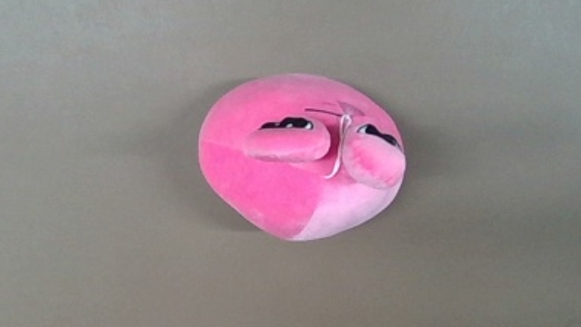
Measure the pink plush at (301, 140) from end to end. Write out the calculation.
Real size ≈ 14.5 cm
Opposite edges: (301, 74), (301, 239)
Size in pixels = 239 - 74 = 165 px
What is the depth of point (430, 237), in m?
0.63
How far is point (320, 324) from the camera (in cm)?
65.3
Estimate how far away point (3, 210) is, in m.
0.64
